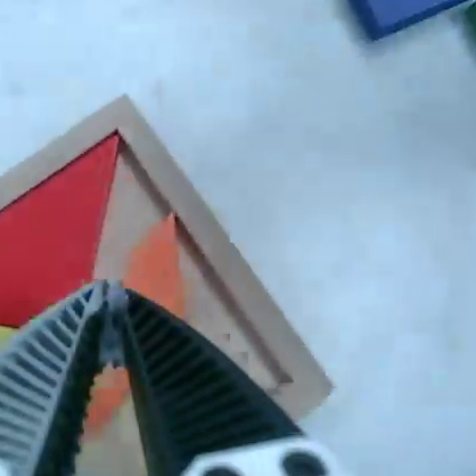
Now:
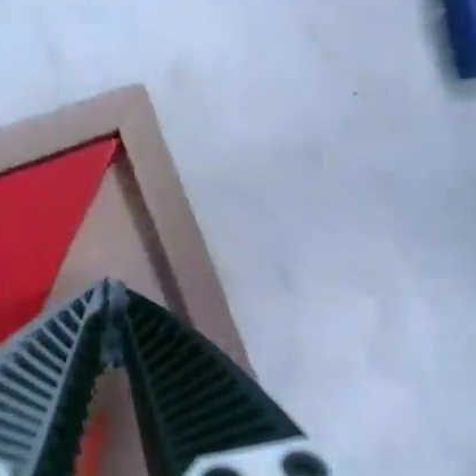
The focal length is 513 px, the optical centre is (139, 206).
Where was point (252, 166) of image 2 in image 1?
[221, 138]
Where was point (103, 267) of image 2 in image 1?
[126, 228]
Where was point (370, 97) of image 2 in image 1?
[300, 69]
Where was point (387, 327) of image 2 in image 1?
[348, 235]
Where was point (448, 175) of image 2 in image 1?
[373, 114]
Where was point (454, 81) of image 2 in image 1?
[364, 45]
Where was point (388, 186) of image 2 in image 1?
[327, 131]
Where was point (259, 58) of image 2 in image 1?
[211, 60]
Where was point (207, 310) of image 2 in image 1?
[205, 243]
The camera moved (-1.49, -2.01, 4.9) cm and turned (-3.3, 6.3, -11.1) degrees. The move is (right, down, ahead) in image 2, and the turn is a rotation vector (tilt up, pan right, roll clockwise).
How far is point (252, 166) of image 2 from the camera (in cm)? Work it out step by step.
In image 1: (221, 138)
Lens distortion: small
Without the rotation = (221, 138) rotated by (3.3, -6.3, 11.1) degrees = (179, 121)
Parallax in x = 179 - 252 = -73 px
Pixels from centre = 179 - 139 = 40 px
Depth = (focal length * move right - pixels from centre * move ahead) / parallax = (513 * (-1.49) - 40 * 4.9) / (-73) = (-764.37 - 196) / (-73) = -960.37 / (-73) = 13.2 cm
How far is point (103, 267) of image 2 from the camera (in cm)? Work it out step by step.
In image 1: (126, 228)
Lens distortion: small
Without the rotation = (126, 228) rotated by (3.3, -6.3, 11.1) degrees = (68, 190)
Parallax in y = 190 - 267 = -77 px
Pixels from centre = 190 - 206 = -16 px
Depth = (focal length * move down - pixels from centre * move ahead) / parallax = (513 * (-2.01) - (-16) * 4.9) / (-77) = (-1031.13 - (-78.4)) / (-77) = -952.73 / (-77) = 12.4 cm
